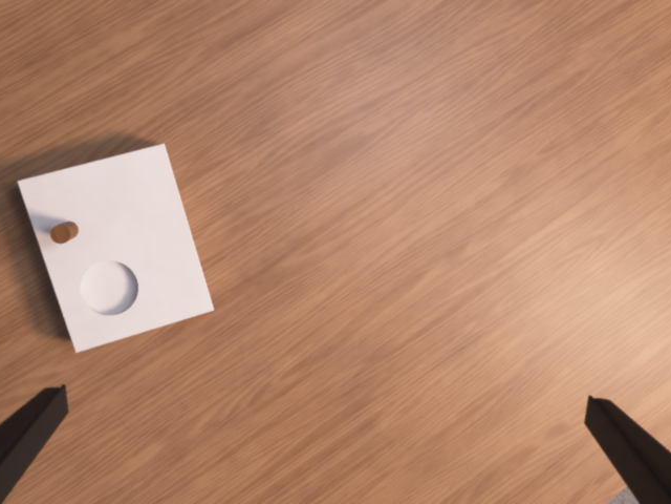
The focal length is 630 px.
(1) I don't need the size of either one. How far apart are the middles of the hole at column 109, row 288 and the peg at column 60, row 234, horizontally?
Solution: About 47 mm
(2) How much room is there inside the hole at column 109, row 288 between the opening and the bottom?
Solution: About 8 mm
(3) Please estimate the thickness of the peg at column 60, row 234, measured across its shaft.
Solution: About 12 mm
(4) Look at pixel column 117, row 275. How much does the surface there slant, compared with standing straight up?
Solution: About 90°
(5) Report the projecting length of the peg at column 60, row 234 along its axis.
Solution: About 34 mm
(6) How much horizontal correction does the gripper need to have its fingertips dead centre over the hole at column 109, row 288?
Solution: About 78 mm
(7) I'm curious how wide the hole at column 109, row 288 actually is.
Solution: About 38 mm
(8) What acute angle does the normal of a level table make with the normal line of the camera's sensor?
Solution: About 16°
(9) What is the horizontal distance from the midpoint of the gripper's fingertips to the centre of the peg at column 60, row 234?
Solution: About 95 mm
